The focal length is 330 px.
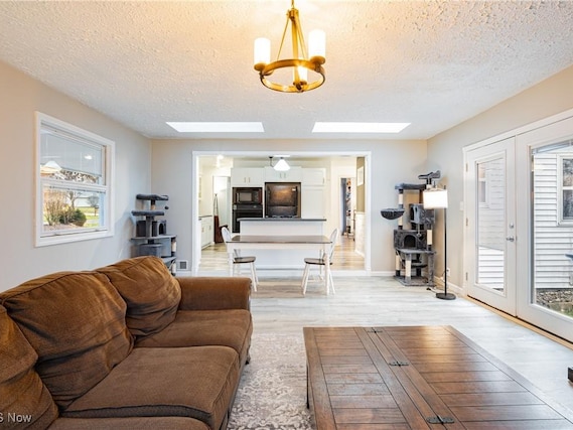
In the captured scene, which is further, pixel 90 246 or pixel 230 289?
pixel 90 246

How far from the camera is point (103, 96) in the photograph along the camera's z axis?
359 cm

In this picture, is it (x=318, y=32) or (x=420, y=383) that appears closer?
(x=420, y=383)

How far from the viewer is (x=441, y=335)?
6.44 feet

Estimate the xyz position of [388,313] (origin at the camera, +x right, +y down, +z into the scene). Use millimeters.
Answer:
(1161, 1122, 3659)

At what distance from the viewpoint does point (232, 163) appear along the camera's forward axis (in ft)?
31.3

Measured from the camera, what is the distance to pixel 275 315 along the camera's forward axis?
365 centimetres

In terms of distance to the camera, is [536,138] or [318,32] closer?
[318,32]

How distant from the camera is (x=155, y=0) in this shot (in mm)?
1936

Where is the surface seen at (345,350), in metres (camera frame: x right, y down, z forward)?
(0.33, 0.74, 1.77)

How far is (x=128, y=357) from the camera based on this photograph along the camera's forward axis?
1.64 metres

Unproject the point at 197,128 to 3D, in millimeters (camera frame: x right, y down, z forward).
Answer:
(-1373, -1349, 5120)

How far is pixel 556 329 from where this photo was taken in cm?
285

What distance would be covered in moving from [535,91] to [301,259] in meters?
4.12

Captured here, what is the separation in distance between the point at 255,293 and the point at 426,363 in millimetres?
3214

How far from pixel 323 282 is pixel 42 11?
4.47 m

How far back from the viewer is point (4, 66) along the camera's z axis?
2787mm

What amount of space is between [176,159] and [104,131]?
146 cm

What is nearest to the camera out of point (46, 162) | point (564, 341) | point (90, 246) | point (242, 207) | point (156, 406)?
point (156, 406)

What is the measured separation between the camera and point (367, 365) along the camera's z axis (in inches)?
62.9

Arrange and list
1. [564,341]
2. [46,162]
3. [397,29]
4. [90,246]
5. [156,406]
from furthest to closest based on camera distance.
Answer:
[90,246] > [46,162] > [564,341] > [397,29] > [156,406]

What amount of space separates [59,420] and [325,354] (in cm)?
115

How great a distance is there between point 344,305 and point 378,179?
98.5 inches
